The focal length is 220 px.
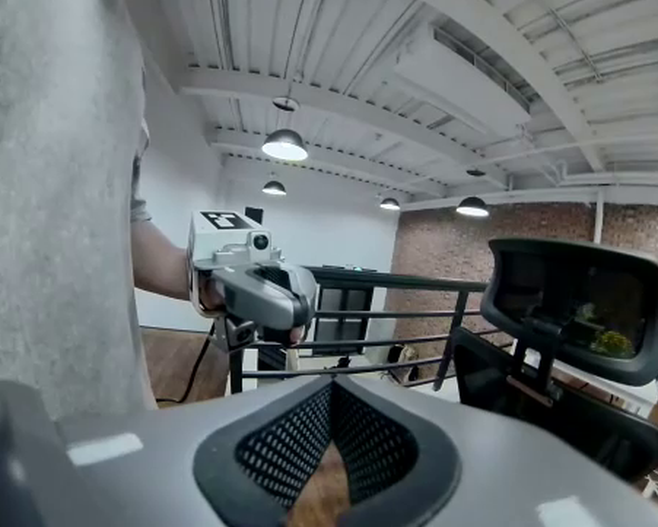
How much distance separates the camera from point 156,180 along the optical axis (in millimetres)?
2441

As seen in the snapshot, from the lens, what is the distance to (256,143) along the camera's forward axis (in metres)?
4.009

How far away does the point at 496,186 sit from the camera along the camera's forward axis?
3975 millimetres

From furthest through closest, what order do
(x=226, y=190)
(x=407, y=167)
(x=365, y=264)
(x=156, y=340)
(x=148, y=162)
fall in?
(x=365, y=264) → (x=226, y=190) → (x=407, y=167) → (x=148, y=162) → (x=156, y=340)

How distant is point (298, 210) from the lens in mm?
6269

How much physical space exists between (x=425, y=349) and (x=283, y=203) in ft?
18.690

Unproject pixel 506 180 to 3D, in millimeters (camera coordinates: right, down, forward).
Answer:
(3576, -1715, 3553)

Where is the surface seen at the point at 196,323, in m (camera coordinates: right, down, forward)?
(-2.927, 1.297, 4.345)

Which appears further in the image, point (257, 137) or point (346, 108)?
point (257, 137)

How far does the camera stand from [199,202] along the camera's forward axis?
4.285 m

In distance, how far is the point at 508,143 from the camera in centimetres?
252.3

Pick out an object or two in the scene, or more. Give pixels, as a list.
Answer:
- chair (582,304)

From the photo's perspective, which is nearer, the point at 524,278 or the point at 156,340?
the point at 524,278

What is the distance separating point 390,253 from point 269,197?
4323mm

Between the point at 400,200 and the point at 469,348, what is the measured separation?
7227 millimetres

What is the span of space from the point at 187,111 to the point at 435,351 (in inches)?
280.94

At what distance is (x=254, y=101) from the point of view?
2.838 metres

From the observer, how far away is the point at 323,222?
6.526m
